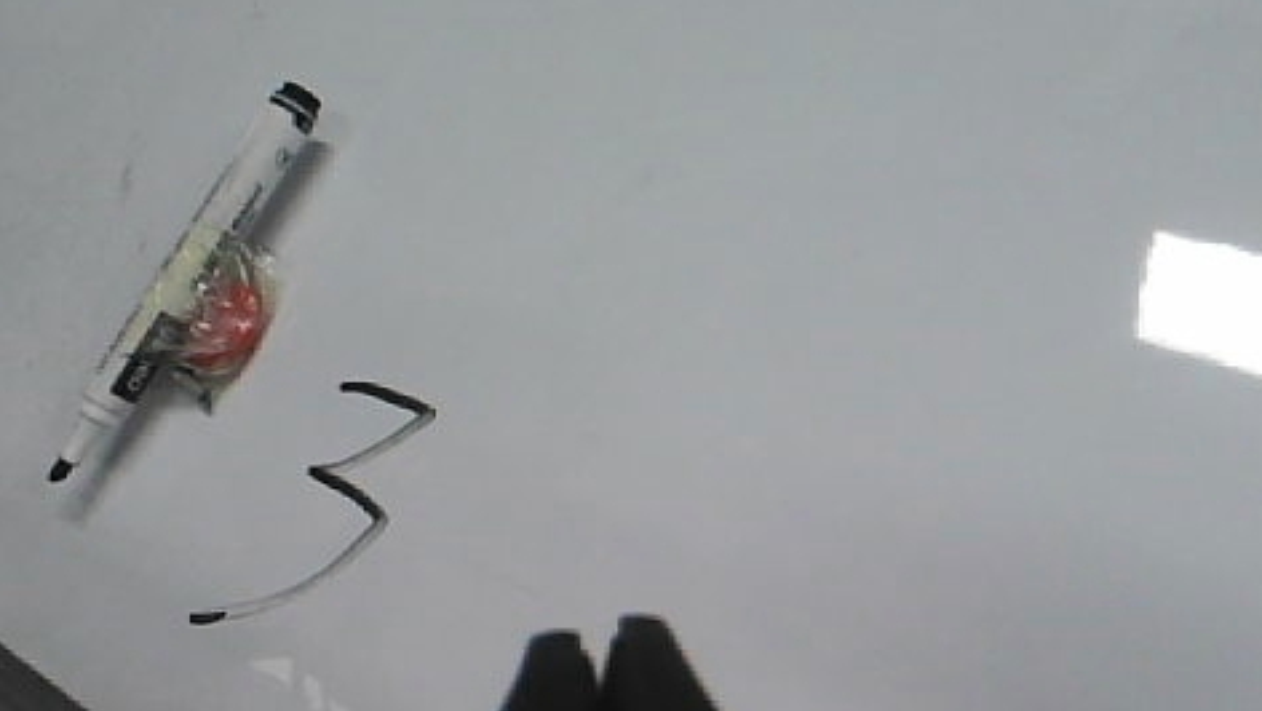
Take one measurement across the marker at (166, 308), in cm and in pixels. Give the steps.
Physical size ≈ 14.1 cm
Endpoints: (58, 479), (306, 89)
Size in the image = √((306 - 58)² + (479 - 89)²) = 462 px
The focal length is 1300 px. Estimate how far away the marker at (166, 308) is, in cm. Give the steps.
Depth = focal length · physical size / size in the image = 1300 · 14.1 / 462 = 39.7 cm
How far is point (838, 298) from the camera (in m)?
0.337
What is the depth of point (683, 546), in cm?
32.8
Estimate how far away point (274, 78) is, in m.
0.443
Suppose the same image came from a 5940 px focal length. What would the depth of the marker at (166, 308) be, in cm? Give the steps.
Depth = focal length · physical size / size in the image = 5940 · 14.1 / 462 = 181.3 cm
